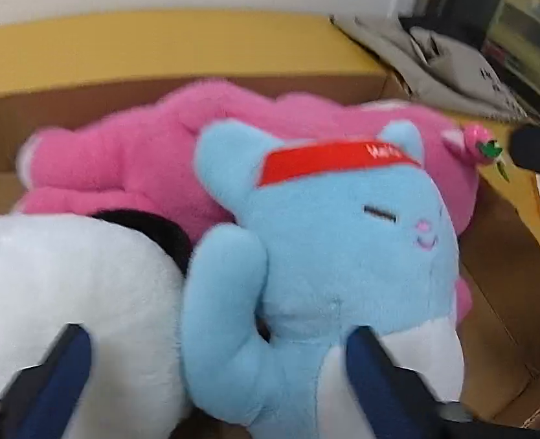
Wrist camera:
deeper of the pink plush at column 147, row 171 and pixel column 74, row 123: pixel column 74, row 123
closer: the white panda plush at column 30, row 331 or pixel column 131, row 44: white panda plush at column 30, row 331
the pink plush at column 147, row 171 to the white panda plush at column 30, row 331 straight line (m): 0.141
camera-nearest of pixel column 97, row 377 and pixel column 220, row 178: pixel column 97, row 377
